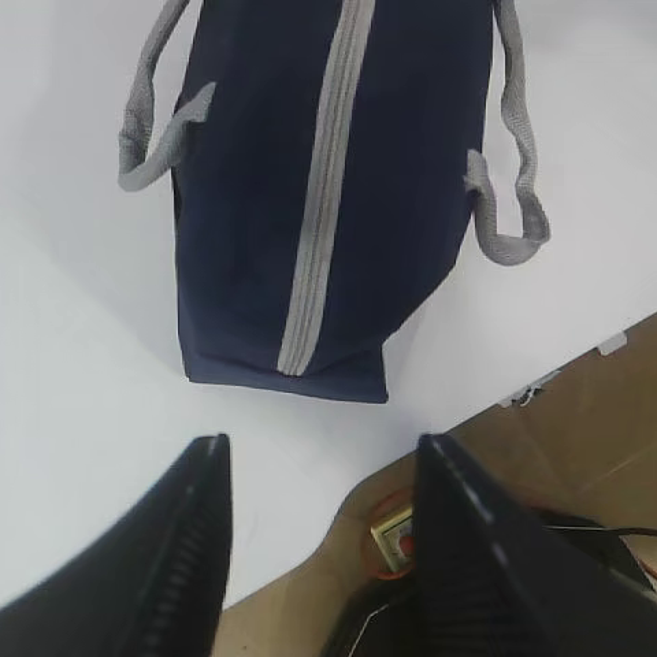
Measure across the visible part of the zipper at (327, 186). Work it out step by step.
Physical span ~ 1.3 cm
Edge pixels: (309, 184), (341, 189)
Apparent span = sqrt((341 - 309)**2 + (189 - 184)**2) = 32 px
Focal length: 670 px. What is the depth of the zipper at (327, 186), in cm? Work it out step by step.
Distance = focal length * physical span / apparent span = 670 * 1.3 / 32 = 27.2 cm
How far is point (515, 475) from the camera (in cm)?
119.3
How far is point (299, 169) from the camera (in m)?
0.28
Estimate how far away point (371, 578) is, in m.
1.11
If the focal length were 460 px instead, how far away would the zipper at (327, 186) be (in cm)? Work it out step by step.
Distance = focal length * physical span / apparent span = 460 * 1.3 / 32 = 18.7 cm
